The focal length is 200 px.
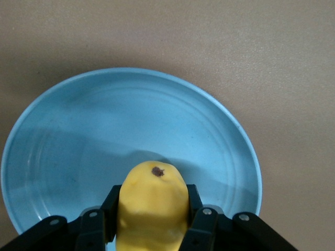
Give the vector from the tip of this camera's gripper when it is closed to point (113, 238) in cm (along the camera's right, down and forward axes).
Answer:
(-2.3, 1.1, -3.8)

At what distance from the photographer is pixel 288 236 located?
0.180 m

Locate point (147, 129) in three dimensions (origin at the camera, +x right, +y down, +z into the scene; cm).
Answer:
(-1.7, 0.2, 15.4)

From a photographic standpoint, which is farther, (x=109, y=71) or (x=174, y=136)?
(x=174, y=136)

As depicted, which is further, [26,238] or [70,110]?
[70,110]

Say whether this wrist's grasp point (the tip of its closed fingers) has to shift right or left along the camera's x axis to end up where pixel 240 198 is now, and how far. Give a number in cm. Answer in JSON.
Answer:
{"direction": "right", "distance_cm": 6.6}

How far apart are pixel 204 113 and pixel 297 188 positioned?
0.342 feet

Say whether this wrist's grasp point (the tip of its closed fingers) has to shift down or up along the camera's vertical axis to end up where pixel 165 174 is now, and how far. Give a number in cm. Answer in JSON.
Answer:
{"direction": "up", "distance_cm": 2.8}

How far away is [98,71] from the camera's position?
12.9 cm

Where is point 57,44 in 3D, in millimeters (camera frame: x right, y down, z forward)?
(-80, -59, 144)

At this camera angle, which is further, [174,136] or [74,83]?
[174,136]

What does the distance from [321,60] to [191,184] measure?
0.131 meters

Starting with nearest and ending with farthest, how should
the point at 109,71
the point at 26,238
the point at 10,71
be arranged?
the point at 26,238, the point at 109,71, the point at 10,71

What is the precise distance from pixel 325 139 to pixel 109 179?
0.574ft

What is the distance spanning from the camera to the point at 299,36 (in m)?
0.139

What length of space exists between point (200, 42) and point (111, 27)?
0.063m

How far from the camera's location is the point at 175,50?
14.3 centimetres

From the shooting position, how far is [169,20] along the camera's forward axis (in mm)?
139

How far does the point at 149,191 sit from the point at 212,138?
62 millimetres

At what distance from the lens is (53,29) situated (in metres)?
0.142

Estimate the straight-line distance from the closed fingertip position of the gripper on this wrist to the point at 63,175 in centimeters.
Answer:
7.9

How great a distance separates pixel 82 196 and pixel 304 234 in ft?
0.652

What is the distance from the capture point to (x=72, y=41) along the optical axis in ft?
0.471

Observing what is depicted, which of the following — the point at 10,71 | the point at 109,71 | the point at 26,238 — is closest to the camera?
the point at 26,238

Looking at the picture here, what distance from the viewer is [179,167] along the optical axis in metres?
0.162

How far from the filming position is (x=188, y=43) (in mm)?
142

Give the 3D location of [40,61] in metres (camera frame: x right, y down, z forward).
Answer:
(-0.095, -0.048, 0.147)
